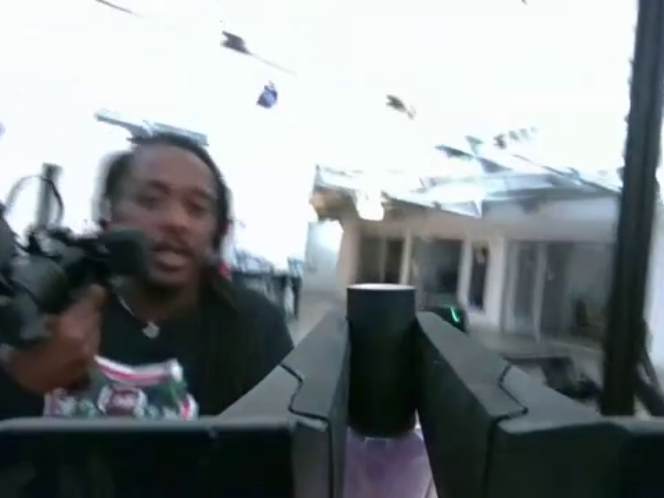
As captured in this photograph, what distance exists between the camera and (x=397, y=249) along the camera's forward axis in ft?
15.073

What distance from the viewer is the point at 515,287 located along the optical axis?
4539 millimetres

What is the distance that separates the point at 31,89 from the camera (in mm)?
2290

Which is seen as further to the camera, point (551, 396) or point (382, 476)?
point (382, 476)

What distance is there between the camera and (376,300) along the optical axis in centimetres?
9.8

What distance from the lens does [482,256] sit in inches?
181.68

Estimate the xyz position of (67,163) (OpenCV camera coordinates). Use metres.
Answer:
(-1.489, -0.478, 2.495)

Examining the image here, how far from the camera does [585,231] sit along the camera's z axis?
4383mm

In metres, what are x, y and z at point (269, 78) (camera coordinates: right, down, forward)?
(-0.491, -1.333, 3.494)

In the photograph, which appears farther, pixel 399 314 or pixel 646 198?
pixel 646 198

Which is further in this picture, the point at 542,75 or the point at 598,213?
the point at 598,213

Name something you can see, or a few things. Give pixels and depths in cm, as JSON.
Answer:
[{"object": "dark cap", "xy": [379, 361], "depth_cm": 9.6}]

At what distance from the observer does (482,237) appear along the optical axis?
463.0cm

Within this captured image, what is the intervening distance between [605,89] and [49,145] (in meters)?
3.846

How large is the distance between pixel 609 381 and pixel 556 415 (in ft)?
2.150

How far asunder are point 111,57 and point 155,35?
1.133 ft

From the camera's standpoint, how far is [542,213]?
452.3cm

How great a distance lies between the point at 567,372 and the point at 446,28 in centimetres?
296.3
